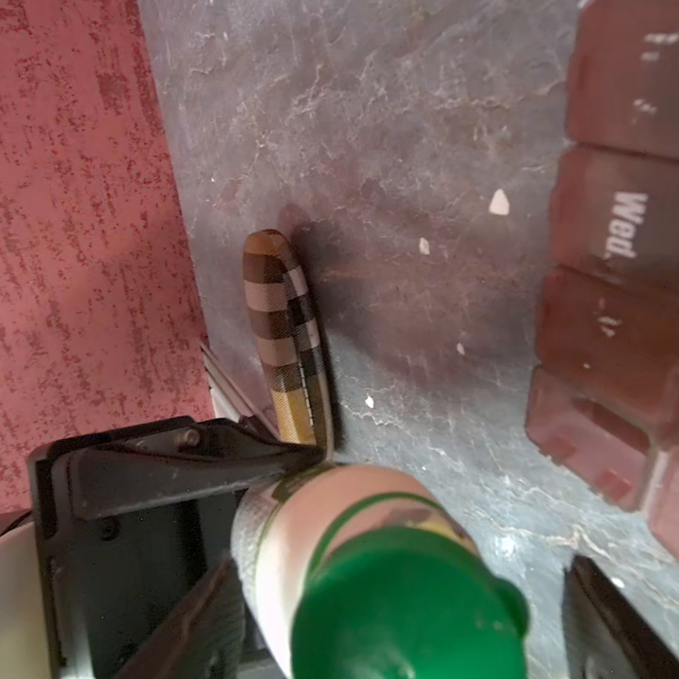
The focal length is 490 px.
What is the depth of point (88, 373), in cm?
62.7
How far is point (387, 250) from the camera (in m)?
0.238
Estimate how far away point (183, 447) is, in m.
0.184
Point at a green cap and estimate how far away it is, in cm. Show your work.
Location: (406, 623)
Edge pixels: (291, 642), (522, 642)
Size in the image = 522 - 291 = 231 px
Physical size ~ 3.6 cm
Distance = focal length * physical size / size in the image = 490 * 3.6 / 231 = 7.6 cm
